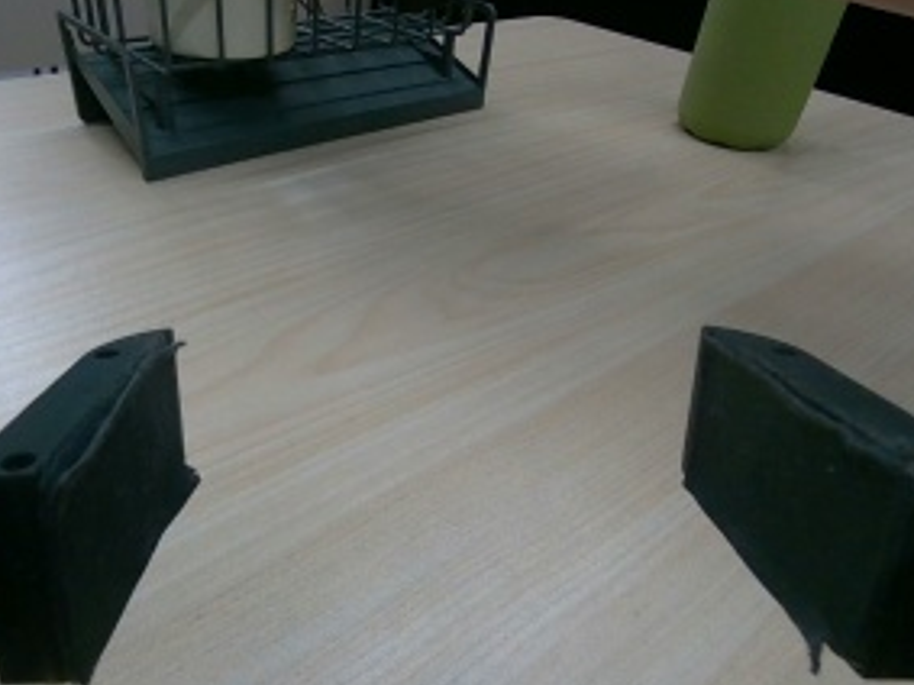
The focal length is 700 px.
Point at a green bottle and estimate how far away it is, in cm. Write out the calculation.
Position in the image: (767, 27)
Opposite edges: (695, 47), (812, 82)
Apparent size = sqrt((812 - 695)^2 + (82 - 47)^2) = 122 px
Actual size ≈ 6.9 cm
Distance = focal length * actual size / apparent size = 700 * 6.9 / 122 = 39.6 cm
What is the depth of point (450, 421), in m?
0.22
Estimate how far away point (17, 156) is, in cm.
35.6
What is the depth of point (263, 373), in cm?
23.0
